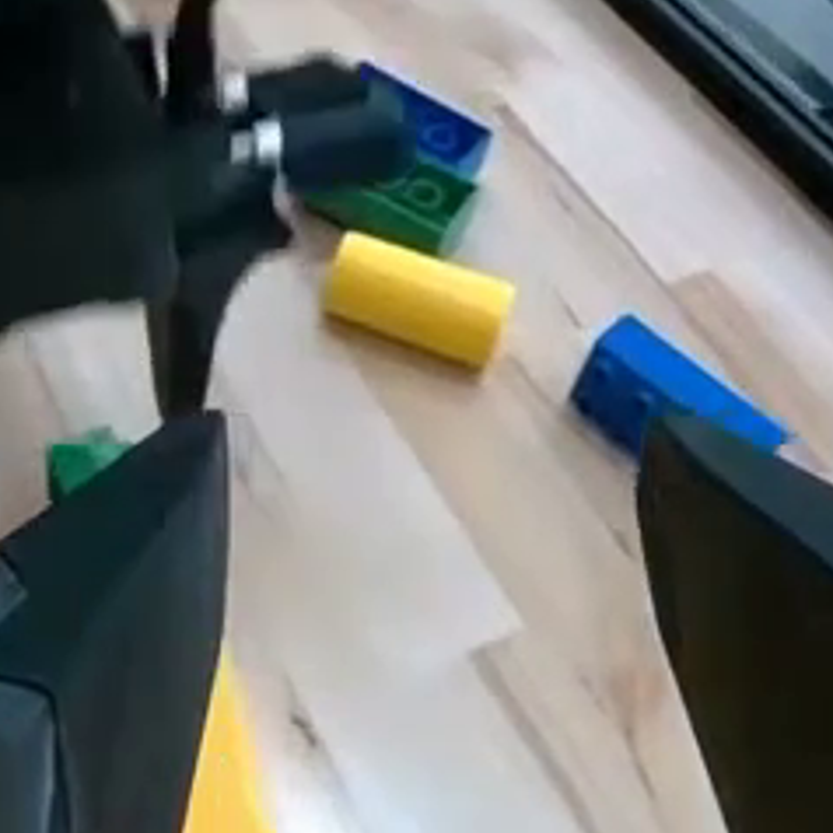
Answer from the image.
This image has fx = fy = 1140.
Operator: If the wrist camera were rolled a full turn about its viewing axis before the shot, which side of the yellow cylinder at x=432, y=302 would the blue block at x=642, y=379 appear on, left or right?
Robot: right
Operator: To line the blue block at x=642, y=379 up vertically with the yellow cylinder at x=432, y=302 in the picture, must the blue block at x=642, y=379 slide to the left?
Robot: yes
